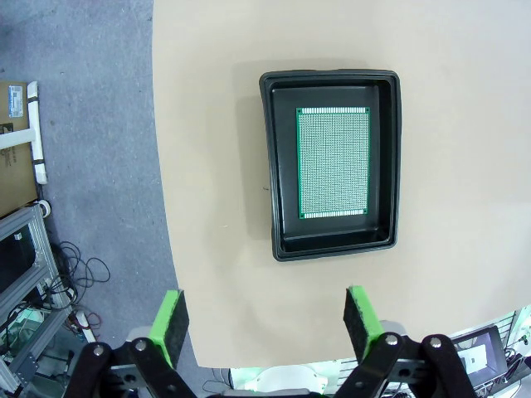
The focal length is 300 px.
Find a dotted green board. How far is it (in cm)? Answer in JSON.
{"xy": [333, 134], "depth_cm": 30.3}
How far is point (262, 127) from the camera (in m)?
0.300
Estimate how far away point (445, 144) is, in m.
0.311
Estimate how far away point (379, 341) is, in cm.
9.1
